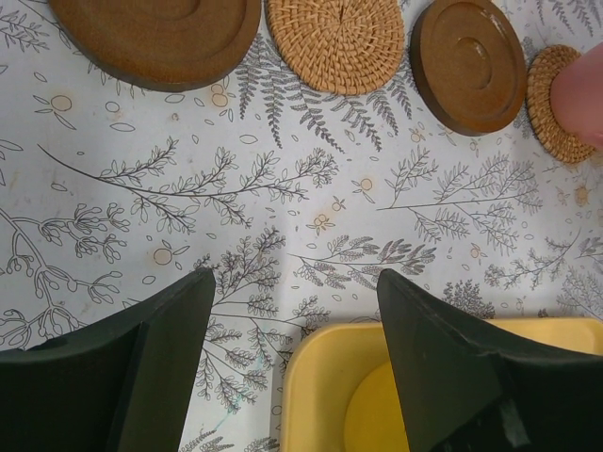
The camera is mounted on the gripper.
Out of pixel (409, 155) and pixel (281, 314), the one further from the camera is pixel (409, 155).
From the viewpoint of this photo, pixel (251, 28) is 20.6 centimetres away.
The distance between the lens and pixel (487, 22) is 28.3 centimetres.
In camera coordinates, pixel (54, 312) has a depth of 17.2 centimetres.
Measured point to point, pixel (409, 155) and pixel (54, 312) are 23.1 centimetres apart.
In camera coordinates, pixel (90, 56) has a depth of 17.7 centimetres.
